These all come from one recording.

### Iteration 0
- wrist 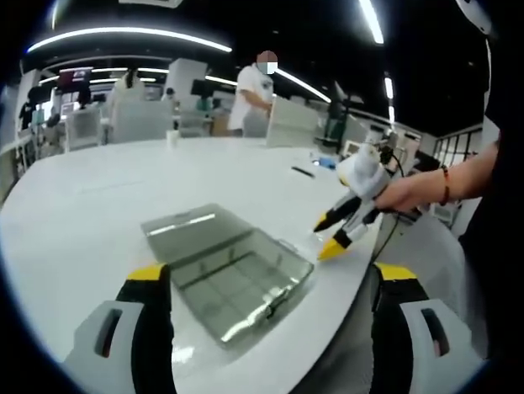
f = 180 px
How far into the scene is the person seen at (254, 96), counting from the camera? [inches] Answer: 54.5
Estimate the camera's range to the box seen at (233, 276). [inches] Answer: 9.7
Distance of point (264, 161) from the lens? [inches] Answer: 33.5

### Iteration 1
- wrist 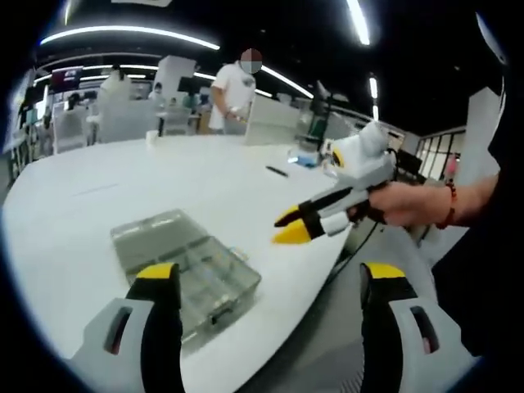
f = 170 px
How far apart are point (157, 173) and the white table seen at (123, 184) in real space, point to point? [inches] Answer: 5.4
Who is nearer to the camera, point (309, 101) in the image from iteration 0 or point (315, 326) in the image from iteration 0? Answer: point (315, 326) in the image from iteration 0
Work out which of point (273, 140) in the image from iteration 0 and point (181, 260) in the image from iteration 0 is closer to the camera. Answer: point (181, 260) in the image from iteration 0
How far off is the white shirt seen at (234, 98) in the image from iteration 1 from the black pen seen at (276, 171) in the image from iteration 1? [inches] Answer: 40.0
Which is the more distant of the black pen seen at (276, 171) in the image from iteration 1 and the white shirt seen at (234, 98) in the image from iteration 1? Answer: white shirt
